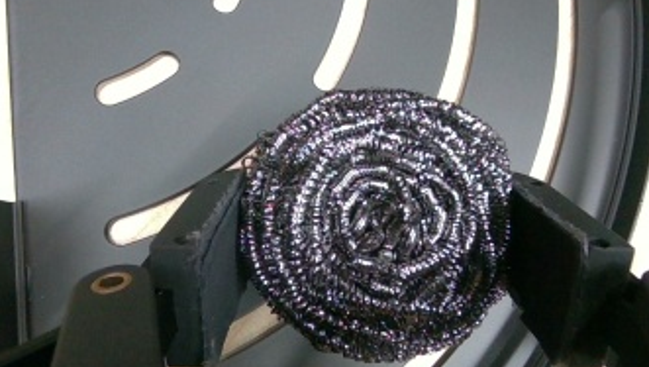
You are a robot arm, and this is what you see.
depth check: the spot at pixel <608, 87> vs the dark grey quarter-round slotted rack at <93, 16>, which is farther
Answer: The spot at pixel <608, 87>, I'd say.
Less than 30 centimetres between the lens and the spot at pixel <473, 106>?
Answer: yes
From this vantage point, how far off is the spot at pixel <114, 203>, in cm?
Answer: Depth: 12.3 centimetres.
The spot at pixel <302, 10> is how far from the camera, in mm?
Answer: The depth is 140 millimetres.
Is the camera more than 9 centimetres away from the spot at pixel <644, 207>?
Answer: yes
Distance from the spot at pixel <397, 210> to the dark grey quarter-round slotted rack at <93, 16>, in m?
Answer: Approximately 0.112 metres.
